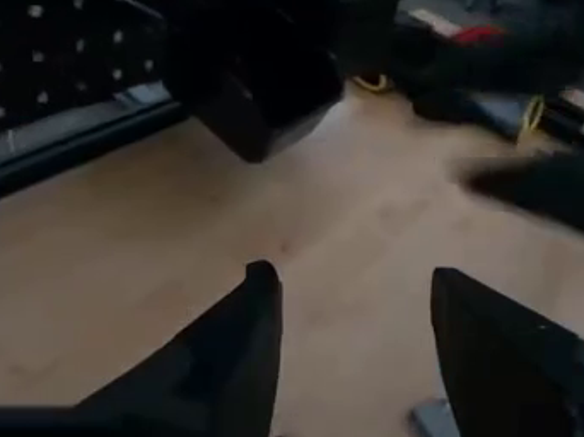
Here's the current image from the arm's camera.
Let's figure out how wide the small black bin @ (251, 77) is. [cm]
12
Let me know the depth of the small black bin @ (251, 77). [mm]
371
